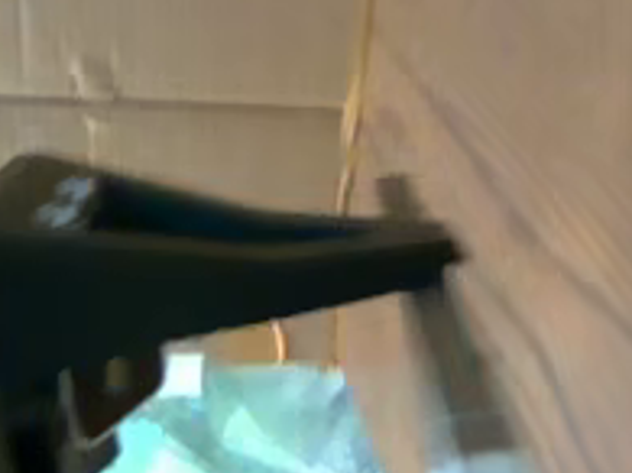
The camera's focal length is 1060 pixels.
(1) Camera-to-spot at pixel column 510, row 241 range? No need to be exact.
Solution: 475 millimeters
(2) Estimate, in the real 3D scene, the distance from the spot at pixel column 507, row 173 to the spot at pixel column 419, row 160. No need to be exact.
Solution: 137 millimeters
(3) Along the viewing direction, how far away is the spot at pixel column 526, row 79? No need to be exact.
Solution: 460 millimeters
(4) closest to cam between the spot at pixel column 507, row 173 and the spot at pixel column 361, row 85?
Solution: The spot at pixel column 507, row 173
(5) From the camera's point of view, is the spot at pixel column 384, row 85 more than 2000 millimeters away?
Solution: No
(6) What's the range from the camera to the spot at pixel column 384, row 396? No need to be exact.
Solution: 692 millimeters
